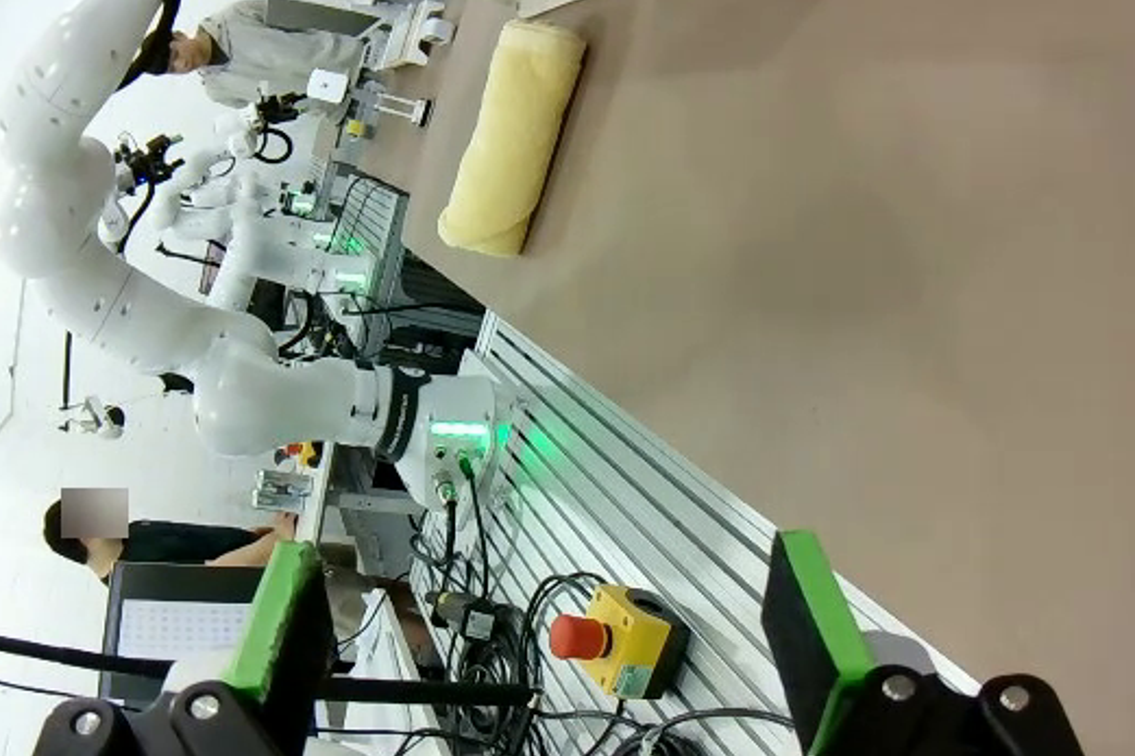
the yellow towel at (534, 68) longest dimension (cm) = 20.6
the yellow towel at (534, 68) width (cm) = 6.8
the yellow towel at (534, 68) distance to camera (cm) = 64.4
